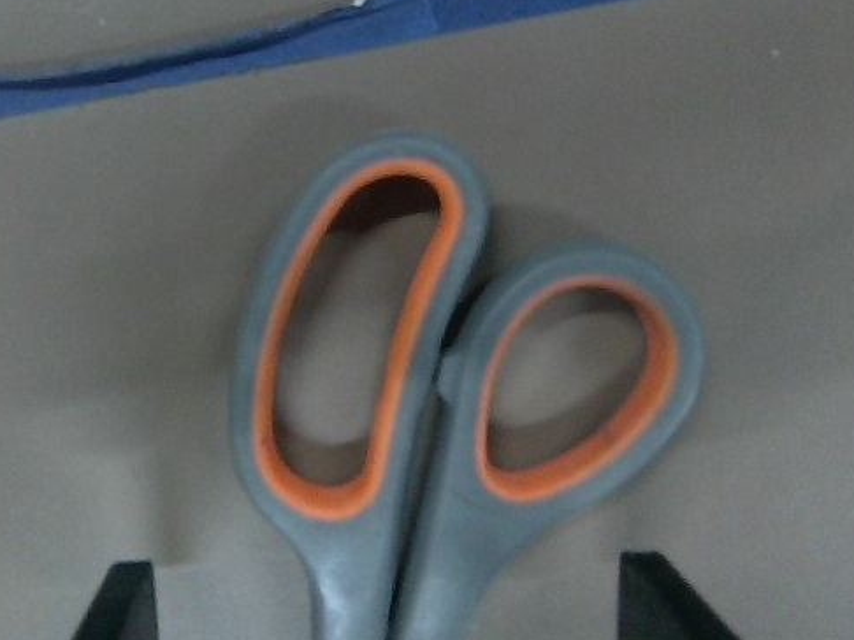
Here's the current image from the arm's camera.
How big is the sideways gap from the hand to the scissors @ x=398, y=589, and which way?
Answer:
Approximately 0.2 cm right.
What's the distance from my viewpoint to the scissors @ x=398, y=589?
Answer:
Looks like 15.0 cm.
